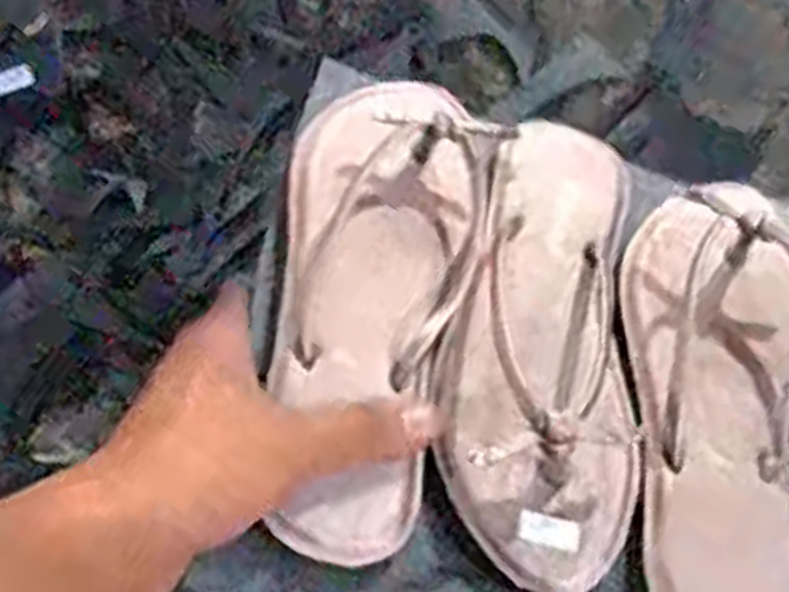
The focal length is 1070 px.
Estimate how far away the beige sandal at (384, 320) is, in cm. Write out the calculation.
Endpoints: (412, 83), (310, 560)
Actual size ≈ 21.0 cm
Size in pixels = √((412 - 310)² + (560 - 83)²) = 488 px
Depth = focal length × actual size / size in pixels = 1070 × 21.0 / 488 = 46.0 cm
